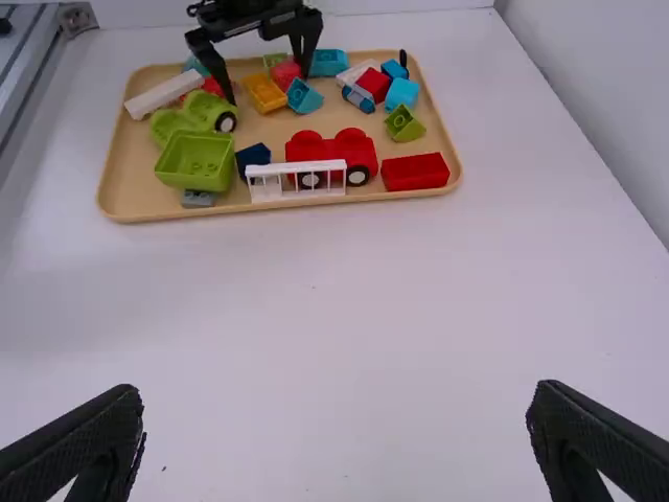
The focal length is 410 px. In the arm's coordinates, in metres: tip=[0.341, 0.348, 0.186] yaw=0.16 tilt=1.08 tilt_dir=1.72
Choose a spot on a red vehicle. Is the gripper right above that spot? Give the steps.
Red vehicle: pixel (351, 145)
Going straight down, the gripper lands: below the image
Error right in the image ≈ 0.019 m
Error up in the image ≈ 0.318 m
Image right, in the arm's axes = (cos(yaw), sin(yaw)) = (cos(0.16), sin(0.16)) = (0.987, 0.159)
Image up, in the arm's axes = (-sin(yaw), cos(yaw)) = (-0.159, 0.987)
Move = error right · image right + error up · image up = 0.019 · (0.987, 0.159) + 0.318 · (-0.159, 0.987) = (-0.032, 0.317) m
Goal = tip + move = (0.341, 0.348) + (-0.032, 0.317) = (0.309, 0.665) m
Distance to move = √((-0.032)² + 0.317²) = 0.319 m
Lined up (within 0.02 m)? 0.319 ≥ 0.02, so no
